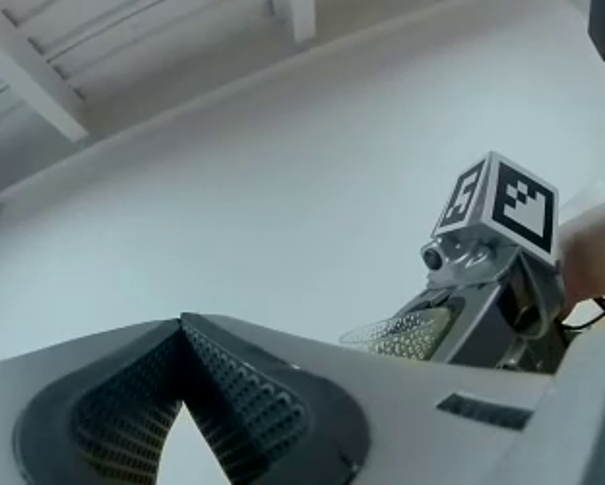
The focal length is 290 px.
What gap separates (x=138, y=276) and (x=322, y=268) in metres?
0.919

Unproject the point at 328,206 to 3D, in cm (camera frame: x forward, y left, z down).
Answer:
(145.3, -12.7, -16.7)

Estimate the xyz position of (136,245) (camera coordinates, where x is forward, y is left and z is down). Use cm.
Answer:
(142.5, 87.4, 5.1)

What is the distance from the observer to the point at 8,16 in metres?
0.634

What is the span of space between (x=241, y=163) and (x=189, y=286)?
70.0cm

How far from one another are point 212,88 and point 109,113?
73.3cm

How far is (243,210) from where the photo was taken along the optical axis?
1460mm

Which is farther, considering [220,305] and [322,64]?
[322,64]

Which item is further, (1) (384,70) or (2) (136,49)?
(1) (384,70)

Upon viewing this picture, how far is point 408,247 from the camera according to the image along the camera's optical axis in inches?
54.82

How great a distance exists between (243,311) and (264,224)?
1.383 feet

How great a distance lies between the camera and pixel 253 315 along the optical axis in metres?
1.339

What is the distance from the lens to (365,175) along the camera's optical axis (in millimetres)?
1478

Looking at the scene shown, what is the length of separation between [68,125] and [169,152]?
64.5 cm

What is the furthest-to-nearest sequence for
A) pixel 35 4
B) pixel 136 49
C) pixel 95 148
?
pixel 95 148 → pixel 136 49 → pixel 35 4

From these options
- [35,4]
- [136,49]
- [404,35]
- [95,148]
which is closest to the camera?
[35,4]

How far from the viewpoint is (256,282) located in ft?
4.520

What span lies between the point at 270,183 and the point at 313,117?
45.4 cm

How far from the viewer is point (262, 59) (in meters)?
1.544

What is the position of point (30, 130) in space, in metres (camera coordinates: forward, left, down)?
(1.285, 1.798, -0.687)

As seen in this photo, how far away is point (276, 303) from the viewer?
1353 millimetres

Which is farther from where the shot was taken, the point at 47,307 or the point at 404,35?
the point at 404,35

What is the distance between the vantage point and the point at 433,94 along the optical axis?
1.569 m
